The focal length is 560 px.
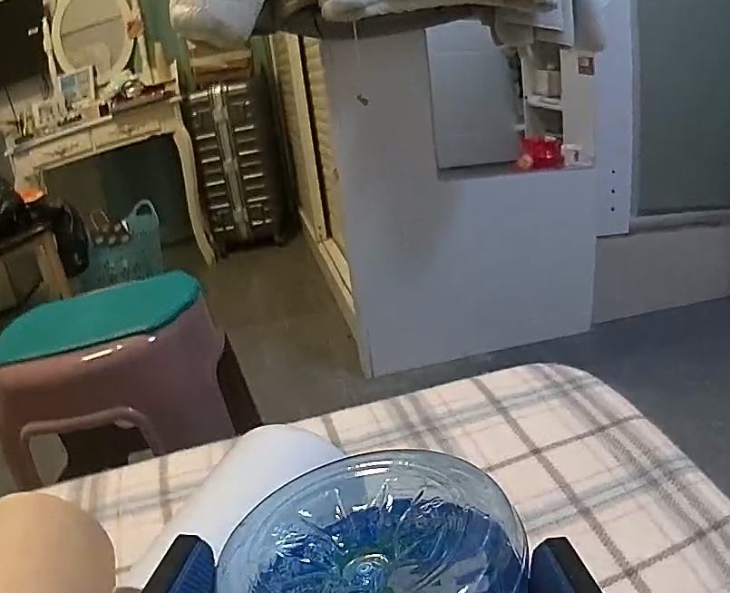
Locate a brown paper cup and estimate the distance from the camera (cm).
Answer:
(30, 579), 15.3 cm

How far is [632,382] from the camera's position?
3.877 feet

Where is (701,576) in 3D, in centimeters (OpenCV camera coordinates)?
(15.5, 11.9, 19.6)

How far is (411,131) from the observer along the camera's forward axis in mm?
1112

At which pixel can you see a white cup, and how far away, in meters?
(256, 480), 0.204 meters

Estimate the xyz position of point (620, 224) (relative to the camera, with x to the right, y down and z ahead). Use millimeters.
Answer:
(659, -210, 1347)

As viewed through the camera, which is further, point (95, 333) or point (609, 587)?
point (95, 333)

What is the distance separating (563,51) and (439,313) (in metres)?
0.712

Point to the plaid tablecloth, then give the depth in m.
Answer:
(618, 469), 0.268 m

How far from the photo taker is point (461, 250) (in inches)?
48.77

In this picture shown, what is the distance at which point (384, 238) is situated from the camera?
1.189 m

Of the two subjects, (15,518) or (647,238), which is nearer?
(15,518)

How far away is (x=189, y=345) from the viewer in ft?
2.175

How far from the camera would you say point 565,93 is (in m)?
1.230

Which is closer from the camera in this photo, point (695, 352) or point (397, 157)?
point (397, 157)

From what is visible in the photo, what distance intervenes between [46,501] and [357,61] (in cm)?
99.9

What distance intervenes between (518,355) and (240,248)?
1.406 m

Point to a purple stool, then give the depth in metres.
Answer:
(111, 369), 0.600 metres

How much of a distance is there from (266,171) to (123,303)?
158.1 centimetres

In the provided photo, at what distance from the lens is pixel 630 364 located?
4.092ft

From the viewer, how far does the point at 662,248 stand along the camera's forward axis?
1.388 metres
